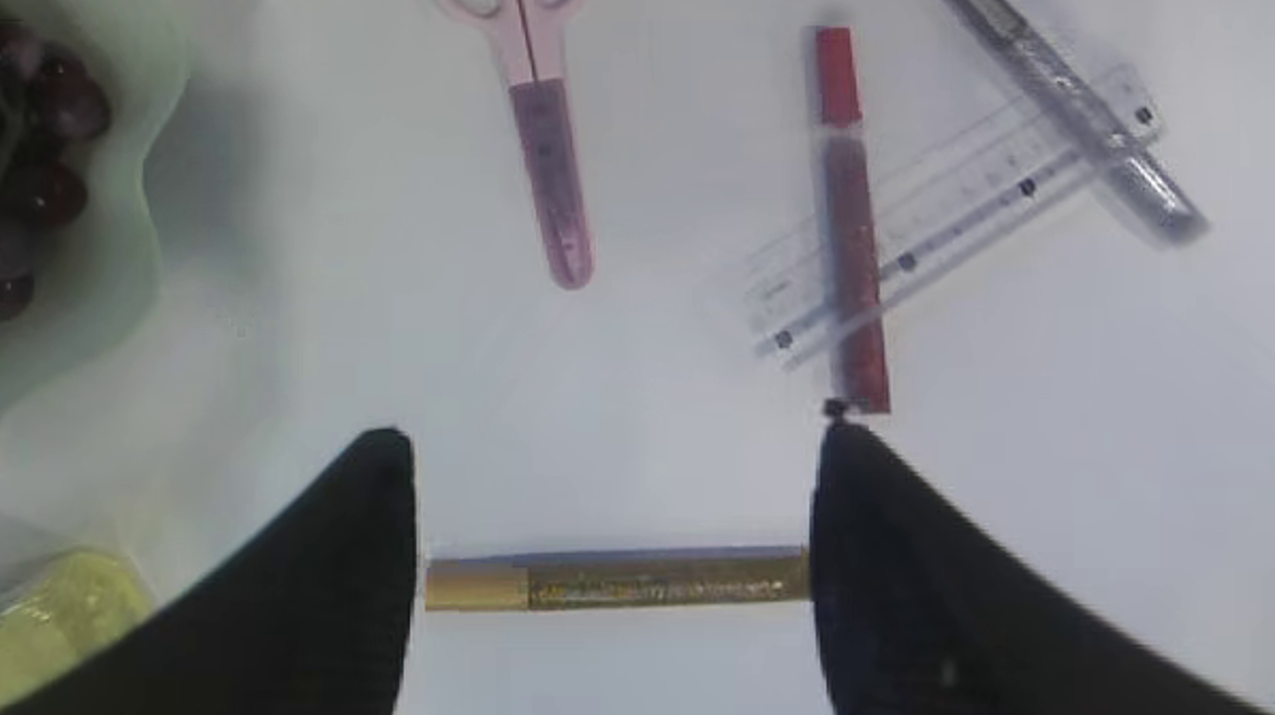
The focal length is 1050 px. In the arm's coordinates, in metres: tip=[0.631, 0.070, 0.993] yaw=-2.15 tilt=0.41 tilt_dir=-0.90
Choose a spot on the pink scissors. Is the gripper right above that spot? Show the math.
Pink scissors: at (522, 26)
Spot straight below the gripper: (513, 334)
Gap right in the image ≈ 0.003 m
Gap up in the image ≈ 0.102 m
Image right, in the arm's axes = (cos(yaw), sin(yaw)) = (cos(-2.15), sin(-2.15)) = (-0.547, -0.837)
Image up, in the arm's axes = (-sin(yaw), cos(yaw)) = (0.837, -0.547)
Move = gap right · image right + gap up · image up = 0.003 · (-0.547, -0.837) + 0.102 · (0.837, -0.547) = (0.084, -0.058) m
Goal = tip + move = (0.631, 0.070) + (0.084, -0.058) = (0.715, 0.012) m
Distance to move = √(0.084² + (-0.058)²) = 0.102 m
Lined up (within 0.02 m)? 0.102 ≥ 0.02, so no
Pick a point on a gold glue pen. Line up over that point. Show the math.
Gold glue pen: at (556, 581)
Spot straight below the gripper: (513, 334)
Gap right in the image ≈ 0.014 m
Gap up in the image ≈ -0.078 m
Image right, in the arm's axes = (cos(yaw), sin(yaw)) = (cos(-2.15), sin(-2.15)) = (-0.547, -0.837)
Image up, in the arm's axes = (-sin(yaw), cos(yaw)) = (0.837, -0.547)
Move = gap right · image right + gap up · image up = 0.014 · (-0.547, -0.837) + (-0.078) · (0.837, -0.547) = (-0.073, 0.031) m
Goal = tip + move = (0.631, 0.070) + (-0.073, 0.031) = (0.558, 0.101) m
Distance to move = √((-0.073)² + 0.031²) = 0.079 m
Lined up before moving (within 0.02 m)? 0.079 ≥ 0.02, so no
